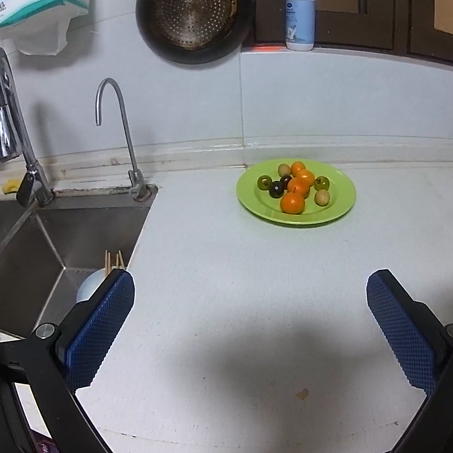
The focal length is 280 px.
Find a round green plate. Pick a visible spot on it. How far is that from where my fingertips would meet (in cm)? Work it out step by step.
Where the fingertips would meet: at (250, 264), depth ≈ 13.1 cm
Round green plate: at (335, 208), depth ≈ 46.9 cm
Ahead = object depth - fingertip depth = 46.9 - 13.1 = 33.8 cm
Right of the fingertips ≈ 14.5 cm
Down from the fingertips ≈ -0.6 cm
Total distance = sqrt(ahead^2 + right^2 + down^2) = sqrt(33.8^2 + 14.5^2 + (-0.6)^2) = 36.8 cm
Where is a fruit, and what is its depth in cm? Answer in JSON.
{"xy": [297, 187], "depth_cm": 49.4}
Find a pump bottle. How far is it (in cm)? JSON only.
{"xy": [300, 14], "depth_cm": 47.6}
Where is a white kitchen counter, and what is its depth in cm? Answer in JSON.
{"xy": [254, 316], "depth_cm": 31.5}
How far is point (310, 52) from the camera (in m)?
0.519
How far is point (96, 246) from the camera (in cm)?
59.4
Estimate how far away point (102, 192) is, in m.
0.585
